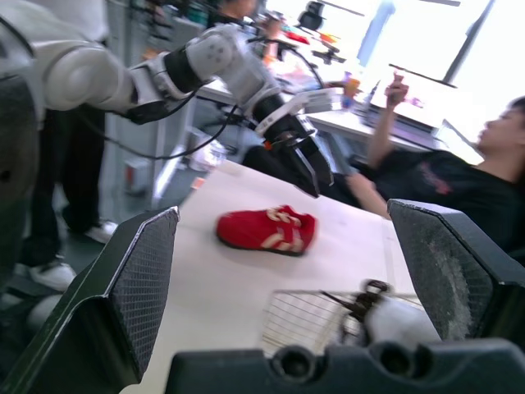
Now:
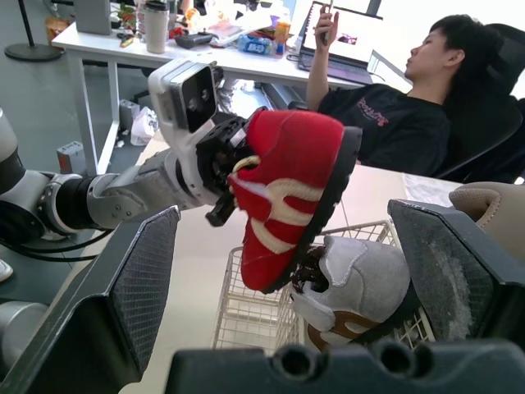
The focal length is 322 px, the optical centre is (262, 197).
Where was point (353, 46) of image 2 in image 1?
[421, 109]
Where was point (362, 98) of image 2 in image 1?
[423, 162]
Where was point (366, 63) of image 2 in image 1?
[433, 128]
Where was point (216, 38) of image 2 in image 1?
[288, 85]
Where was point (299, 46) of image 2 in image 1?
[367, 103]
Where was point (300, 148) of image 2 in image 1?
moved
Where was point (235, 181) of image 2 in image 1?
moved
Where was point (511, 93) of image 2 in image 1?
out of view
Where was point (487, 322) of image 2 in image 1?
on the gripper
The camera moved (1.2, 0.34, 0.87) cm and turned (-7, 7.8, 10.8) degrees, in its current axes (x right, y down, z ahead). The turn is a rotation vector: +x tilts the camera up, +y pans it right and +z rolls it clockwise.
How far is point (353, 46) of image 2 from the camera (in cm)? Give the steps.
In image 1: (421, 109)
Lens distortion: small
Without the rotation = (421, 109) rotated by (7, -7.8, -10.8) degrees = (353, 47)
Parallax in y = 47 − 46 = 1 px, too small to triangulate
Estimated depth ≈ 142.0 cm
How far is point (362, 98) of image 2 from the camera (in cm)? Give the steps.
In image 1: (423, 162)
Lens distortion: small
Without the rotation = (423, 162) rotated by (7, -7.8, -10.8) degrees = (362, 100)
Parallax in y = 100 − 98 = 2 px, too small to triangulate
Estimated depth ≈ 104.1 cm
